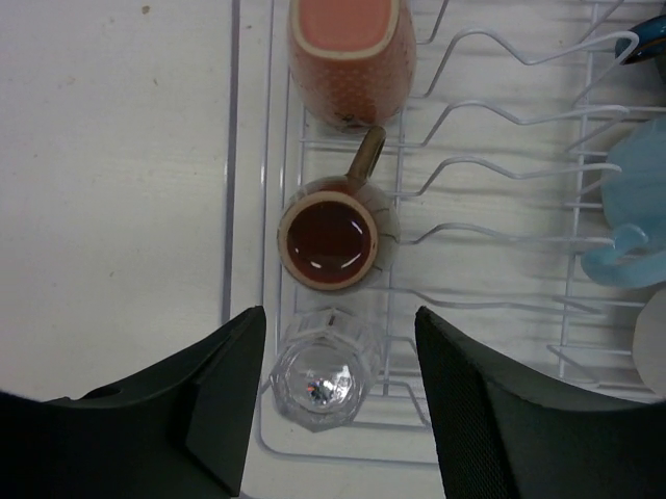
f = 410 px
<question>To increase the gap between the dark brown mug at (x=338, y=231) and the light blue cup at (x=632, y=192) by moving only the dark brown mug at (x=338, y=231), do I sweep it right or left in the image?</question>
<answer>left</answer>
<question>Is the gripper's left side, from the camera's view, the side facing the light blue cup?</question>
<answer>no</answer>
